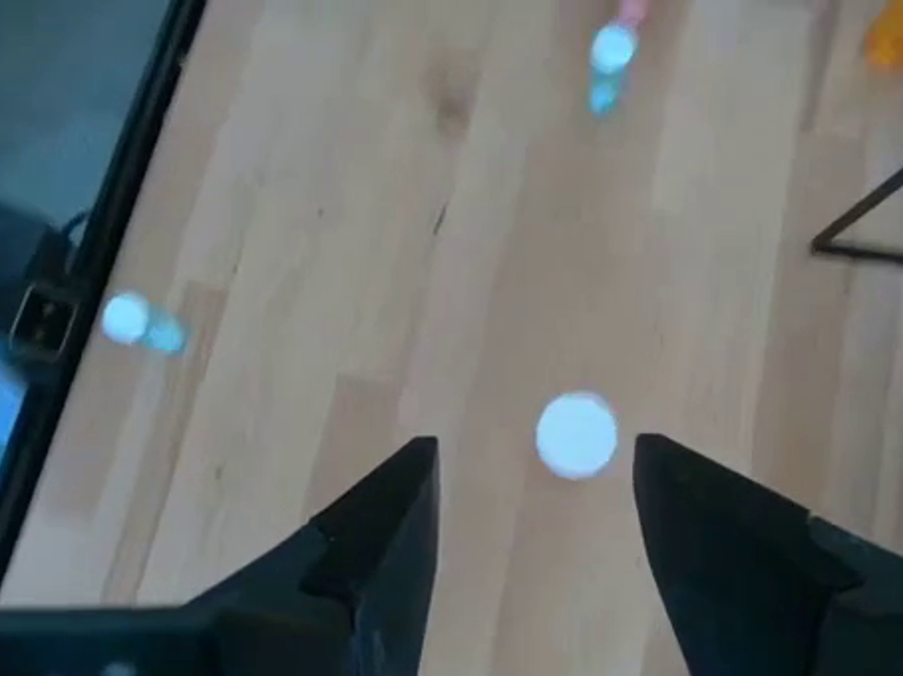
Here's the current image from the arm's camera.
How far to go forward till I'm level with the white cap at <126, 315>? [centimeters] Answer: 28.9 cm.
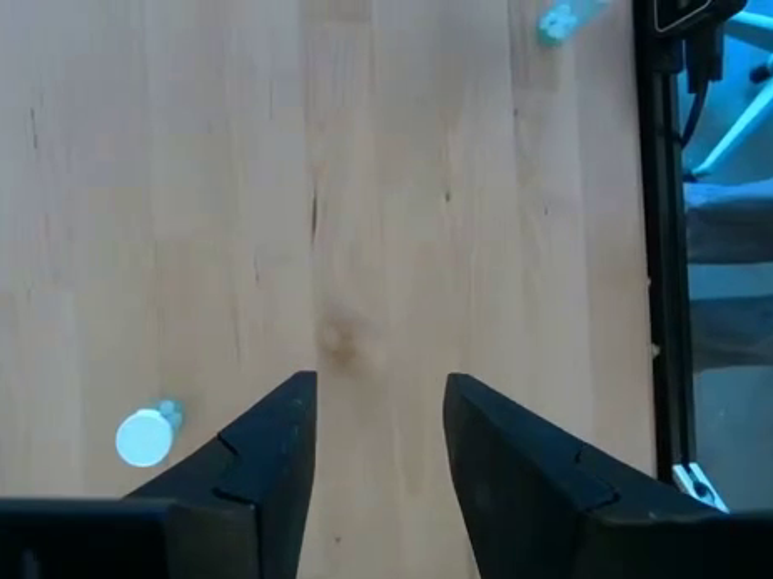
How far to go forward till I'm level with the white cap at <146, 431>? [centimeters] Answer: 13.3 cm.
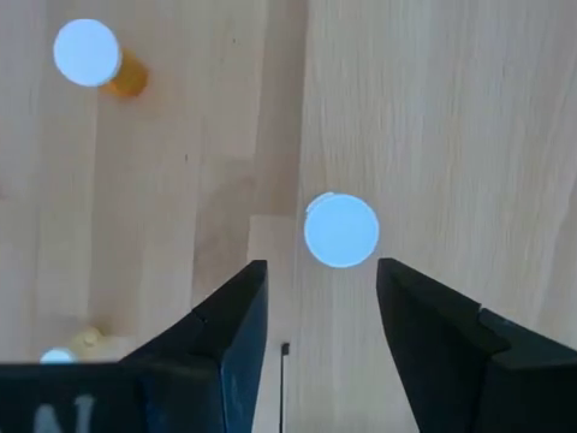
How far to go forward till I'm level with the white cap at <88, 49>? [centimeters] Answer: 19.7 cm.
